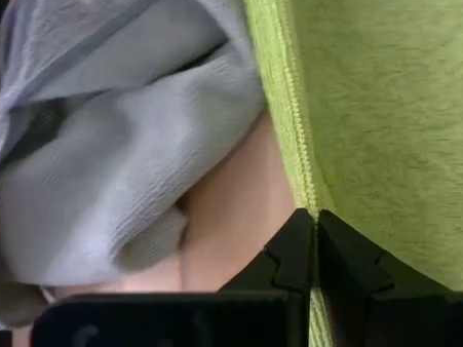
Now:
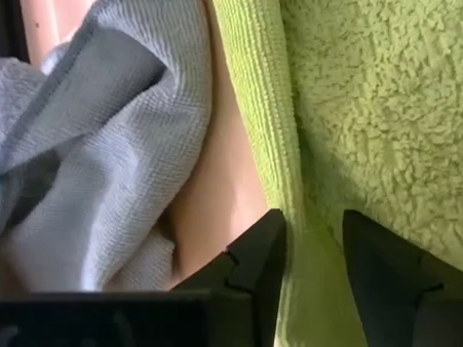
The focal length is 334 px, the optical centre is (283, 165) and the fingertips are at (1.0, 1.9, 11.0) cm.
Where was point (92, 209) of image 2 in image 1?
[108, 168]
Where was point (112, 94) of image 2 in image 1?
[170, 57]
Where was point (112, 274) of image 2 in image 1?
[129, 240]
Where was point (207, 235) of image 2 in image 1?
[224, 220]
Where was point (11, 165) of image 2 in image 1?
[34, 99]
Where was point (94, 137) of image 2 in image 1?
[134, 94]
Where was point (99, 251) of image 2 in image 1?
[120, 214]
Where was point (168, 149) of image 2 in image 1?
[221, 128]
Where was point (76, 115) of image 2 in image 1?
[129, 66]
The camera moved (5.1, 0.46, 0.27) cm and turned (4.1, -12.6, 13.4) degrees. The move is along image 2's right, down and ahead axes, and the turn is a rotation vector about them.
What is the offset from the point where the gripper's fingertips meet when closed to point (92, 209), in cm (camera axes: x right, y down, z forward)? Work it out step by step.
Match in image 1: (108, 168)
Lens distortion: small
Corrected for the turn = (108, 168) rotated by (-4.1, 12.6, -13.4) degrees = (199, 220)
Parallax in x = 199 - 92 = 107 px
Pixels from centre = 199 - 283 = -84 px
Depth = (focal length * move right - pixels from centre * move ahead) / parallax = (334 * 5.1 - (-84) * 0.27) / 107 = (1703.4 - (-22.68)) / 107 = 1726.08 / 107 = 16.1 cm
Right of the camera = (x - centre x) * depth / focal length = (92 - 283) * 16.1 / 334 = -9.2 cm
Down from the camera = (y - centre y) * depth / focal length = (209 - 165) * 16.1 / 334 = 2.1 cm
From the fingertips = (right, down, depth) - fingertips = (-9.2, 2.1, 16.1) - (1.0, 1.9, 11.0) = (-10.2, 0.2, 5.1) cm
Is that point where the fingertips would close? no
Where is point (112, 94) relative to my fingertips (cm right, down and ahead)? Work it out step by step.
Match in image 1: (170, 57)
Lens distortion: small
Corrected for the turn = (170, 57) rotated by (-4.1, 12.6, -13.4) degrees = (231, 106)
Parallax in x = 231 - 112 = 119 px
Pixels from centre = 231 - 283 = -52 px
Depth = (focal length * move right - pixels from centre * move ahead) / parallax = (334 * 5.1 - (-52) * 0.27) / 119 = (1703.4 - (-14.04)) / 119 = 1717.44 / 119 = 14.4 cm
Right of the camera = (x - centre x) * depth / focal length = (112 - 283) * 14.4 / 334 = -7.4 cm
Down from the camera = (y - centre y) * depth / focal length = (94 - 165) * 14.4 / 334 = -3.1 cm
From the fingertips = (right, down, depth) - fingertips = (-7.4, -3.1, 14.4) - (1.0, 1.9, 11.0) = (-8.4, -5.0, 3.4) cm
Is that point where the fingertips would close? no
